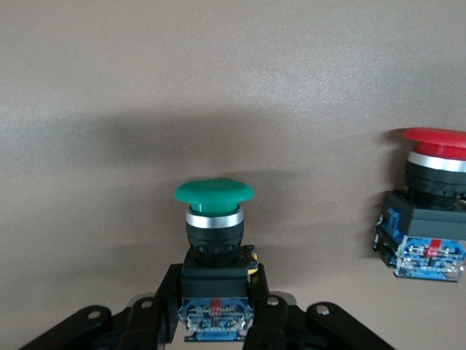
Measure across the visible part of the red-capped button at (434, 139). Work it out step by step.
Physical span ≈ 1.4 cm
Opposite edges: (433, 156), (436, 128)
Span in pixels = √((436 - 433)² + (156 - 128)²) = 28 px
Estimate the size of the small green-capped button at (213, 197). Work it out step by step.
Physical span ≈ 3.8 cm
Opposite edges: (175, 197), (251, 197)
Span in pixels = 251 - 175 = 76 px
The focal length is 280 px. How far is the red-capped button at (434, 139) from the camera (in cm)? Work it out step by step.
Depth = focal length · physical span / span in pixels = 280 · 1.4 / 28 = 14.0 cm
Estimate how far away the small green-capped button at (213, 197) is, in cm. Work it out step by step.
Depth = focal length · physical span / span in pixels = 280 · 3.8 / 76 = 14.0 cm
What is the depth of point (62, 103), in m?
0.160
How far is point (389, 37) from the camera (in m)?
0.147
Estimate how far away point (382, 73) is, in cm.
15.1
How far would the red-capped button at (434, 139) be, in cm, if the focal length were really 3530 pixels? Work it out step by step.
Depth = focal length · physical span / span in pixels = 3530 · 1.4 / 28 = 176.5 cm
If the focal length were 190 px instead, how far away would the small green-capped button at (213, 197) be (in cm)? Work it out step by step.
Depth = focal length · physical span / span in pixels = 190 · 3.8 / 76 = 9.5 cm
